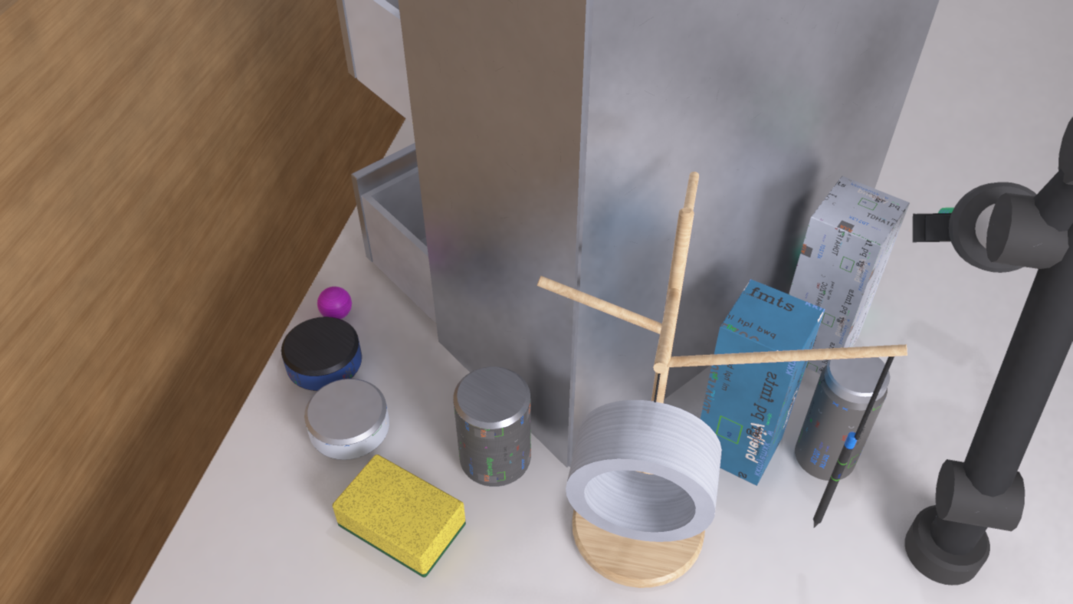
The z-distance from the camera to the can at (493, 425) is 893 mm.
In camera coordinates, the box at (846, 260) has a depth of 947 mm.
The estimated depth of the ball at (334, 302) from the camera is 1096 mm.
